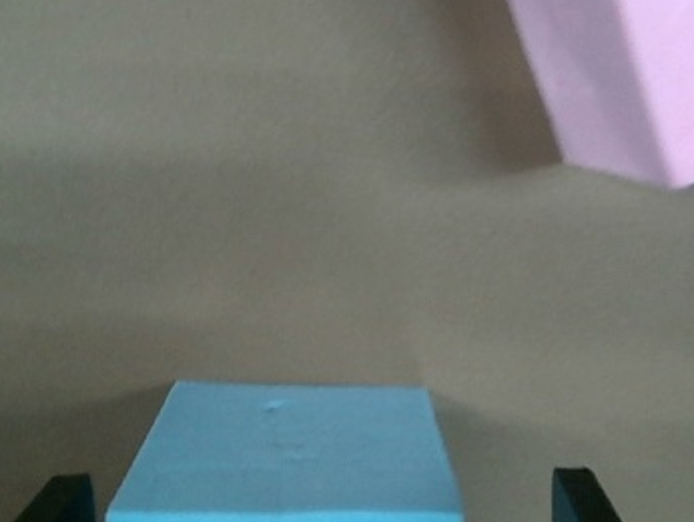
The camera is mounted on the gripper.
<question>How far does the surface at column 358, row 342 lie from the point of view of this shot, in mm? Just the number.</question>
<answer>189</answer>
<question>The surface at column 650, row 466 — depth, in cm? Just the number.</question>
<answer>19.7</answer>
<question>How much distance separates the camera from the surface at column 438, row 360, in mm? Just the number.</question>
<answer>190</answer>
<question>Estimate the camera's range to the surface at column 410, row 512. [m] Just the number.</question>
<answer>0.137</answer>
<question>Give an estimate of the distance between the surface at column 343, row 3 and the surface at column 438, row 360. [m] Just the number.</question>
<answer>0.087</answer>
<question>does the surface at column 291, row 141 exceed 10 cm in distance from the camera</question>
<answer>Yes.</answer>
